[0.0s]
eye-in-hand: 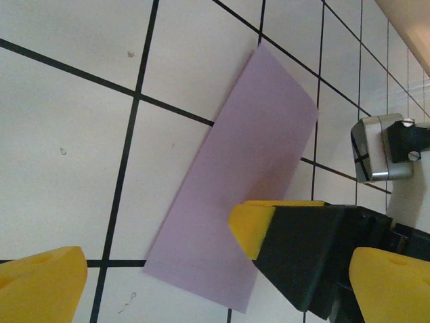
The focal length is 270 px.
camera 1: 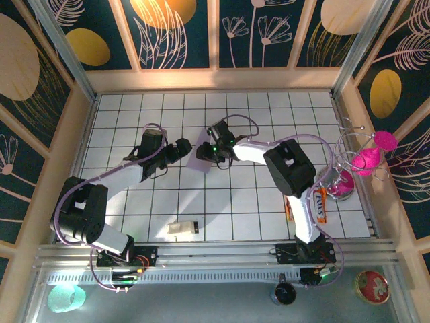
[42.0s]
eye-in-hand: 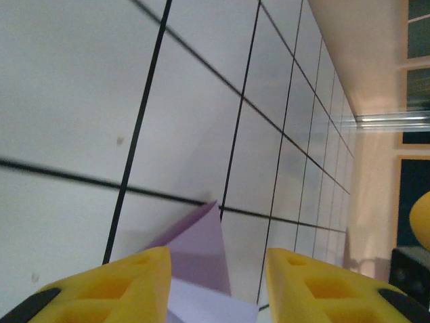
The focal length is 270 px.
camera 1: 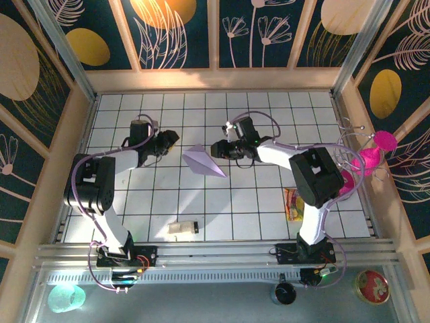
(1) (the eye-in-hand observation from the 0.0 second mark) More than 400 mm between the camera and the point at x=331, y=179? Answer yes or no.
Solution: No
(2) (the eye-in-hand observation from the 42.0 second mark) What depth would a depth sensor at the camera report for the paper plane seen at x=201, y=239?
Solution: 197 mm
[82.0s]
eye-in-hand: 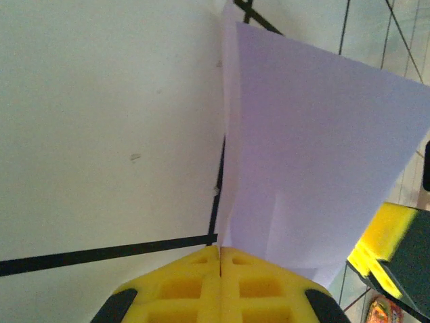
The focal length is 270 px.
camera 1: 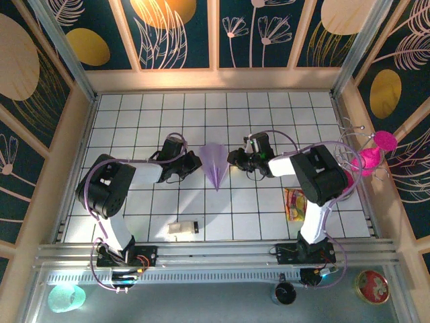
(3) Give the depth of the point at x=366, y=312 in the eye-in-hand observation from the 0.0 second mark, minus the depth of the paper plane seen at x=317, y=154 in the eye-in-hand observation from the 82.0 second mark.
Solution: -55 mm
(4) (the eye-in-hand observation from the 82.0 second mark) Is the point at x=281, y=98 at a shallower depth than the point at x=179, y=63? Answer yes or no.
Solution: No
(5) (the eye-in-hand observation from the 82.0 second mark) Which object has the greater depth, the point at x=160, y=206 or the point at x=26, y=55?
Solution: The point at x=160, y=206
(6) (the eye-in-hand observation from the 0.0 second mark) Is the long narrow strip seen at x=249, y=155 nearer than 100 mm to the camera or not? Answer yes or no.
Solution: No
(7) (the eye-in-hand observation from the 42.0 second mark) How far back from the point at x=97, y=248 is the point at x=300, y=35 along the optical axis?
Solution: 218 mm
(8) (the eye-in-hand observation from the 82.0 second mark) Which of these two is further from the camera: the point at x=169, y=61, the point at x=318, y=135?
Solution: The point at x=318, y=135
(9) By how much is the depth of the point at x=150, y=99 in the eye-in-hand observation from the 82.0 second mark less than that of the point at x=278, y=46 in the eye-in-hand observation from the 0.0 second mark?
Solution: 173 mm
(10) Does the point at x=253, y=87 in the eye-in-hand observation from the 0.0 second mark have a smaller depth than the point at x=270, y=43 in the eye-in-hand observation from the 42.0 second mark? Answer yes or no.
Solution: Yes
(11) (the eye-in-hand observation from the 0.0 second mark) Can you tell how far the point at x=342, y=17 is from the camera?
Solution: 352 mm
